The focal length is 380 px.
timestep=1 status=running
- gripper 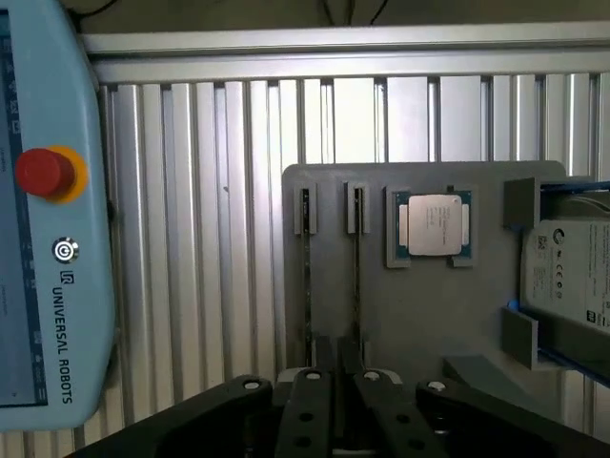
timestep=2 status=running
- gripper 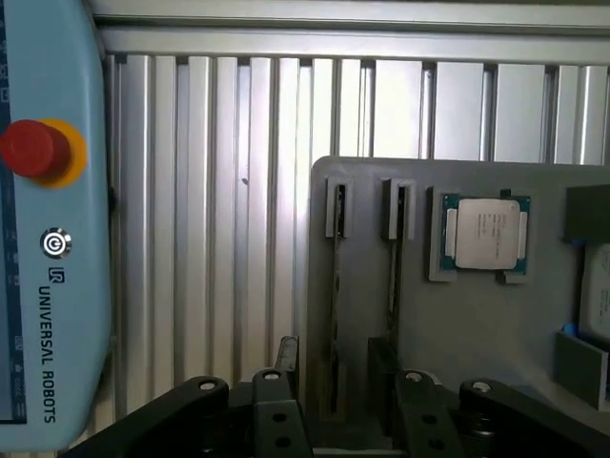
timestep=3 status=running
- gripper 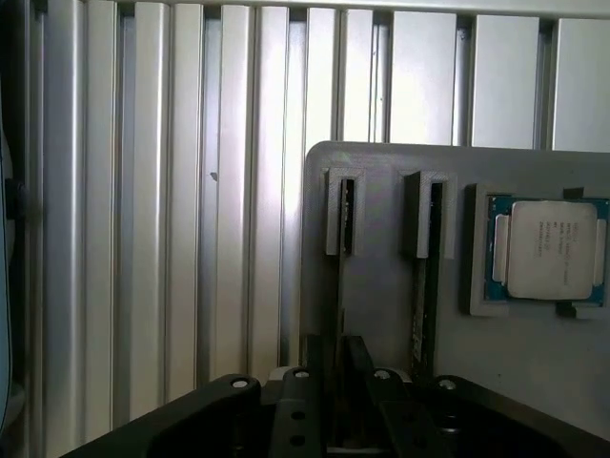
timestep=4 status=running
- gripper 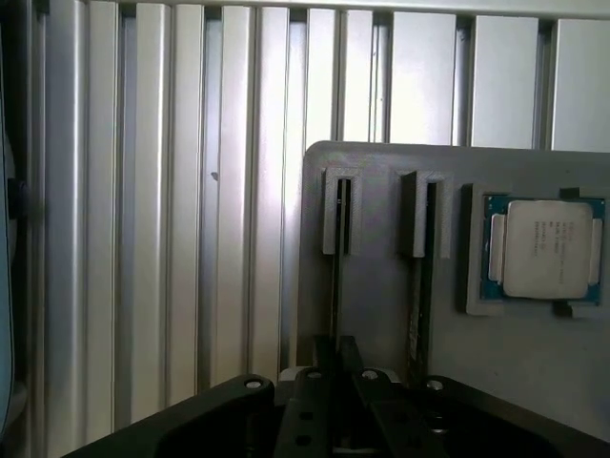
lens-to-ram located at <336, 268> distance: 6 inches.
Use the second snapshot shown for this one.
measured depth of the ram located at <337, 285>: 9 inches.
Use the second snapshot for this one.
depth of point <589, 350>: 8 inches.
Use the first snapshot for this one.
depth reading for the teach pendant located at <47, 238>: 9 inches.
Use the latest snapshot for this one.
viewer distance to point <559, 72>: 7 inches.
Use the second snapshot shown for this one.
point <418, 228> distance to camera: 9 inches.
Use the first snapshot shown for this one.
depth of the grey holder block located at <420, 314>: 11 inches.
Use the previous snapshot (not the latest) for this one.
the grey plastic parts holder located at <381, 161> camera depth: 7 inches.
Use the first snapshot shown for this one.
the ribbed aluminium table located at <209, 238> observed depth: 11 inches.
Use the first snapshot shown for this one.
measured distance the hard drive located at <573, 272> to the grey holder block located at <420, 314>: 4 inches.
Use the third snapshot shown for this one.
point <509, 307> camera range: 7 inches.
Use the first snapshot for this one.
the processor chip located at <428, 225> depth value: 10 inches.
